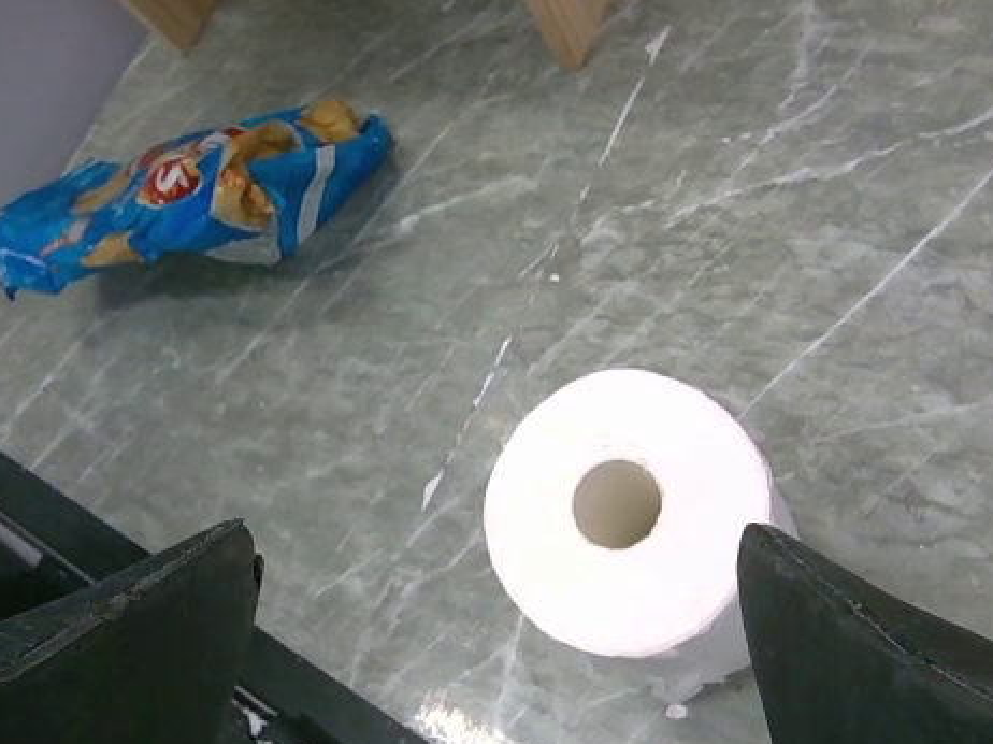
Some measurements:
Is the white roll located at (628, 482) or the blue snack bag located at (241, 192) nearer my end effector? the white roll
